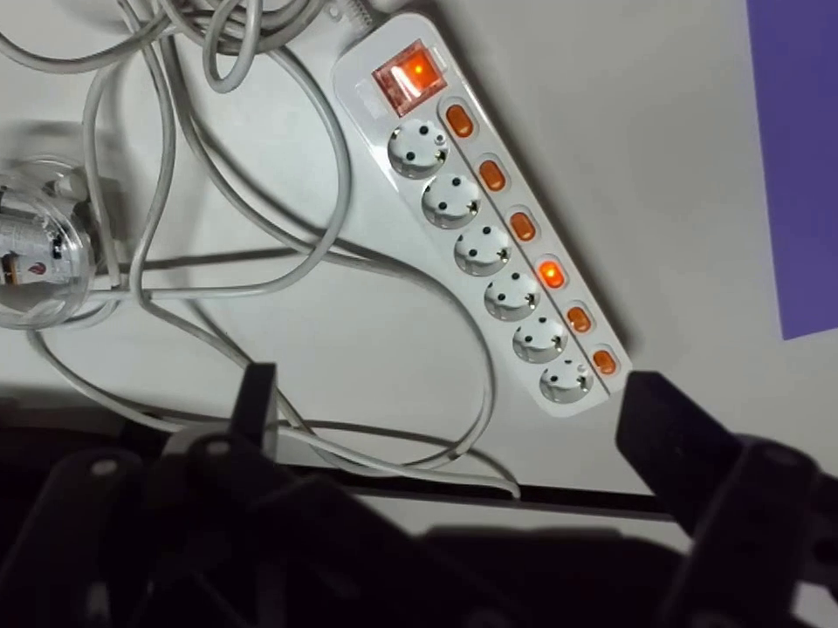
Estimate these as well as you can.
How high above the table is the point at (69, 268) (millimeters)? 55
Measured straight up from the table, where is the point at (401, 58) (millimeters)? 38
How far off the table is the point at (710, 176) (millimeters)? 0
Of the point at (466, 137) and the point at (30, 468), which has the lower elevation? point at (466, 137)
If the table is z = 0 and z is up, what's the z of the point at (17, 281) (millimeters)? 46
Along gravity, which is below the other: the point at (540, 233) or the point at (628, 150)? point at (628, 150)
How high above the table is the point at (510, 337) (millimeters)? 38
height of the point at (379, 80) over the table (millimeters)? 39
